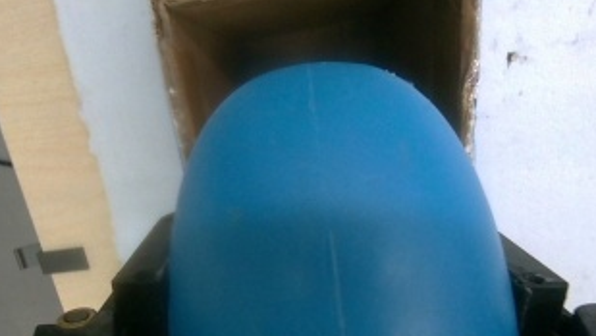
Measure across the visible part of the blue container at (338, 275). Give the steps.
Actual span ≈ 6.0 cm
Opposite edges: (172, 258), (502, 258)
Apparent span = 502 - 172 = 330 px
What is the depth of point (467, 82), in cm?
13.4
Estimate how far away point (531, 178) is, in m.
0.299
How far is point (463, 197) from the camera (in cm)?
7.6
